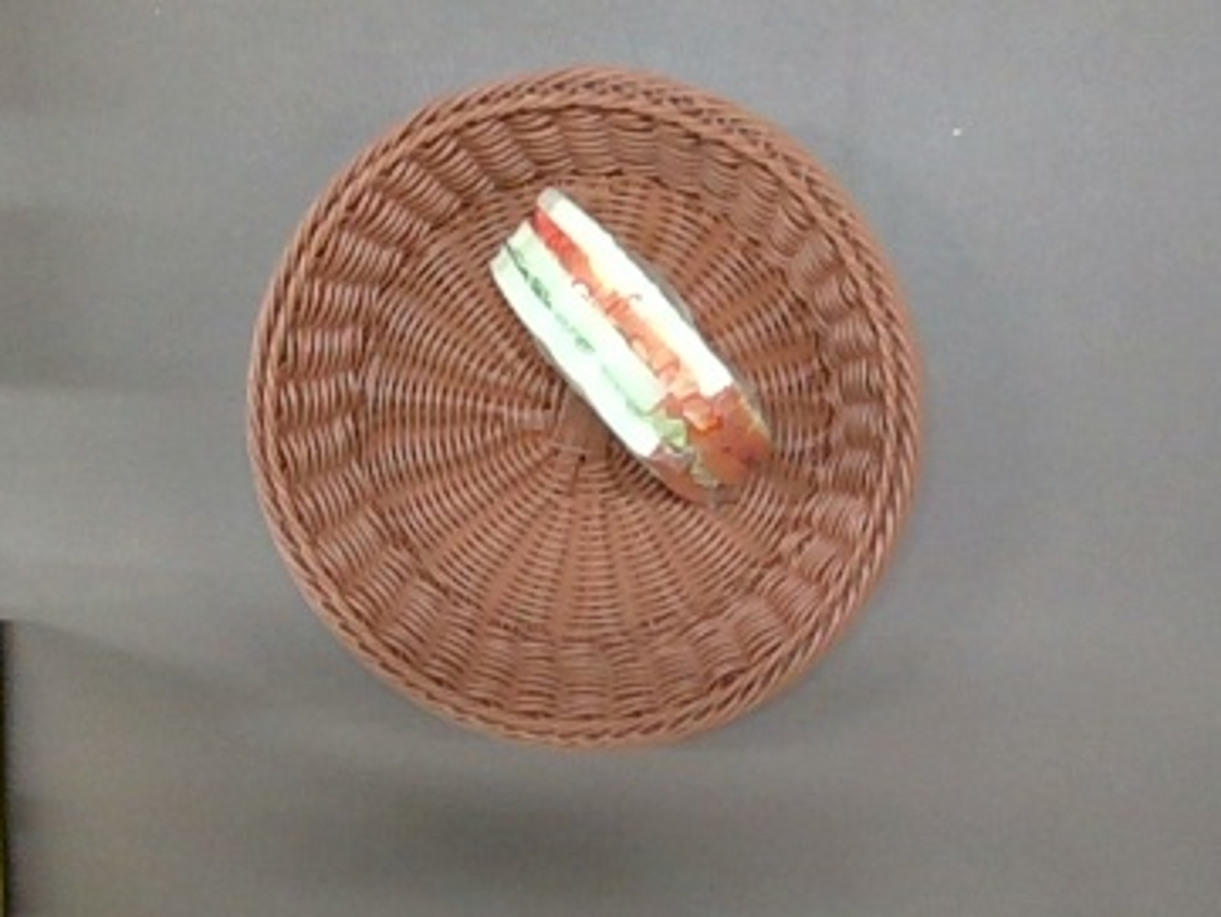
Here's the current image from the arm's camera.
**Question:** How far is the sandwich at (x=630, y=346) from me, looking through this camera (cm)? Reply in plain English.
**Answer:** Looking through the camera, the sandwich at (x=630, y=346) is about 51.4 cm away.

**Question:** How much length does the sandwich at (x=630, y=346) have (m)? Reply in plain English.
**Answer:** The longest visible dimension of the sandwich at (x=630, y=346) is 0.148 m.

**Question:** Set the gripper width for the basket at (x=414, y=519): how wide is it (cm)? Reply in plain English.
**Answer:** The width of the basket at (x=414, y=519) is 29.6 cm.

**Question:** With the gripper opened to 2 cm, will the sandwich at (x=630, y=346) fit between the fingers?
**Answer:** no

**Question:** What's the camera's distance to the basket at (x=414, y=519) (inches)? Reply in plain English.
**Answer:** Looking through the camera, the basket at (x=414, y=519) is about 24.5 in away.

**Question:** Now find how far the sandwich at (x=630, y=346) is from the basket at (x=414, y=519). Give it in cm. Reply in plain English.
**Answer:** The basket at (x=414, y=519) and the sandwich at (x=630, y=346) are 16.5 cm apart.

